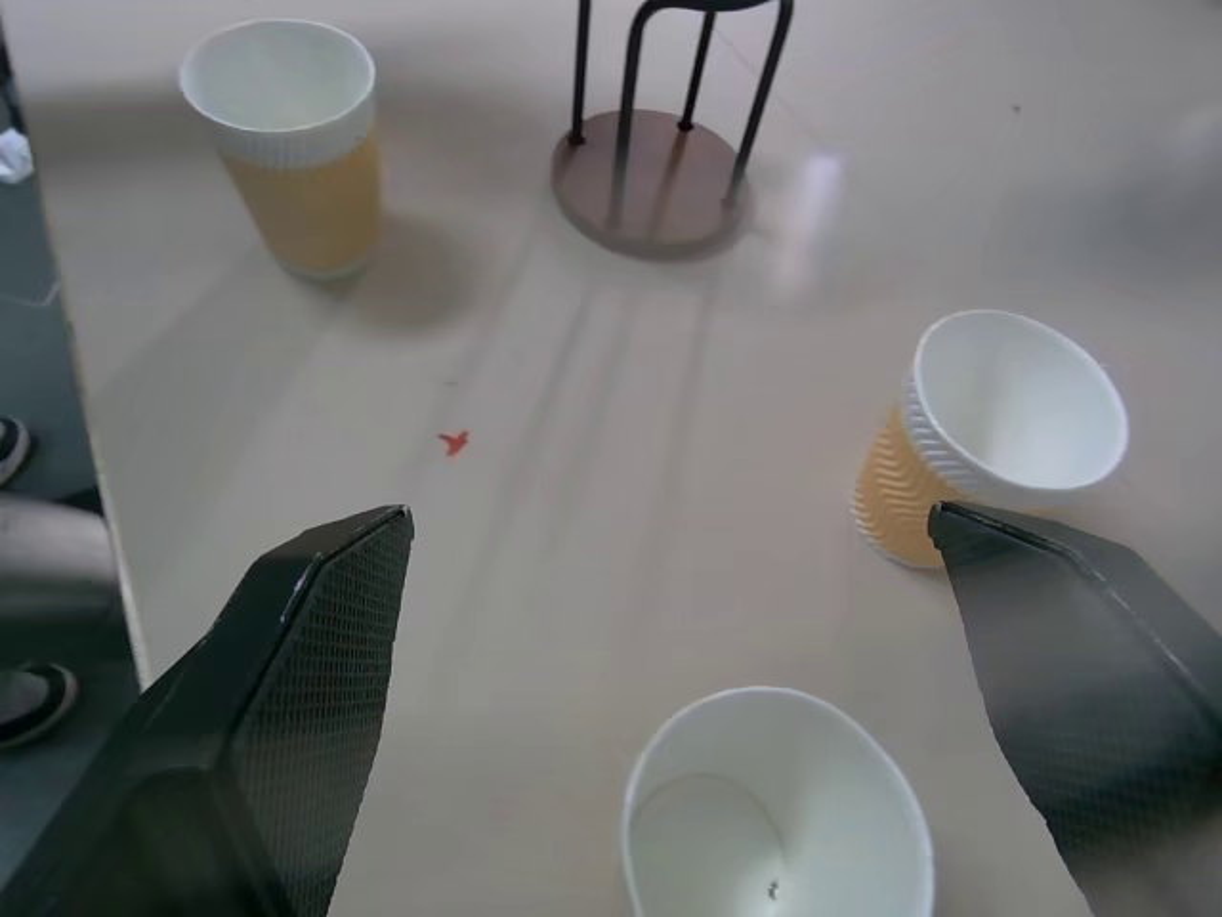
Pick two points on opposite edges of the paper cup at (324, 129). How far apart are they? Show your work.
Actual size ≈ 6.4 cm
Edge pixels: (233, 180), (374, 102)
Size in the image = √((374 − 233)² + (180 − 102)²) = 161 px
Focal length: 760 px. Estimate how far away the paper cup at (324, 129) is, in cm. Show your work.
Depth = focal length × actual size / size in the image = 760 × 6.4 / 161 = 30.2 cm
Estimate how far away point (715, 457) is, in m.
0.317
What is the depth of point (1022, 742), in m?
0.081
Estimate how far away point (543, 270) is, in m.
0.363
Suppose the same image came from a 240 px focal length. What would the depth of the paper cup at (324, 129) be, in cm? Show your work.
Depth = focal length × actual size / size in the image = 240 × 6.4 / 161 = 9.5 cm
